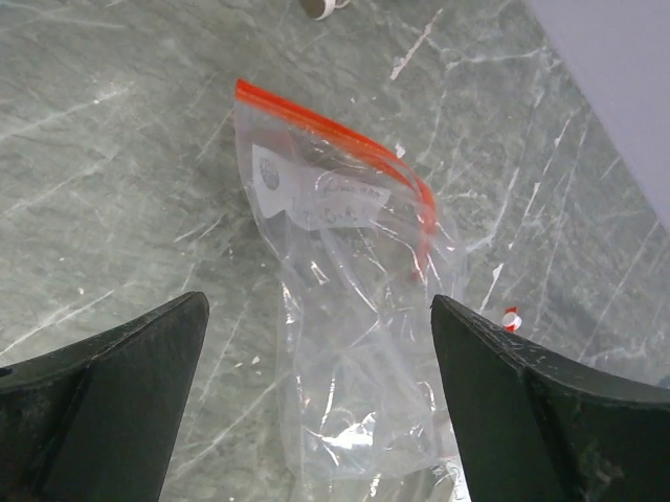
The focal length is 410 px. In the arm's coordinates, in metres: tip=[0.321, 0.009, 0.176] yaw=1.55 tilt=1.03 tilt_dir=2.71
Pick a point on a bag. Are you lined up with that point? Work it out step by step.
Bag: pixel (359, 235)
Where the gripper would land if it went straight down: (212, 287)
Error right in the image: about 0.118 m
Error up in the image: about 0.040 m
Image right, in the arm's axes = (cos(yaw), sin(yaw)) = (cos(1.55), sin(1.55)) = (0.021, 1.000)
Image up, in the arm's axes = (-sin(yaw), cos(yaw)) = (-1.000, 0.021)
Move = error right * image right + error up * image up = 0.118 * (0.021, 1.000) + 0.040 * (-1.000, 0.021) = (-0.038, 0.119) m
Goal = tip + move = (0.321, 0.009) + (-0.038, 0.119) = (0.283, 0.128) m
Distance to move = sqrt((-0.038)^2 + 0.119^2) = 0.125 m
Lined up (within 0.02 m)? 0.125 >= 0.02, so no
